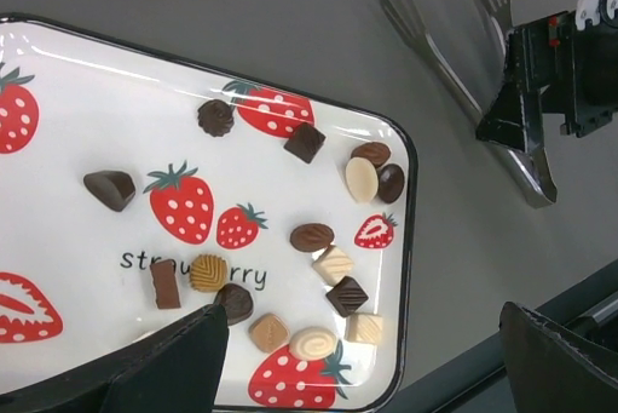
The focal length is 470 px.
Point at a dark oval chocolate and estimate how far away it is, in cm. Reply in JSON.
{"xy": [390, 175], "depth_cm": 42.1}
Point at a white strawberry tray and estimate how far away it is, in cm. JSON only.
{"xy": [78, 102], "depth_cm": 34.4}
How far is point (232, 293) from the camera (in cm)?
35.5
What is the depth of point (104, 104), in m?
0.35
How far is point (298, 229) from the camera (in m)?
0.39
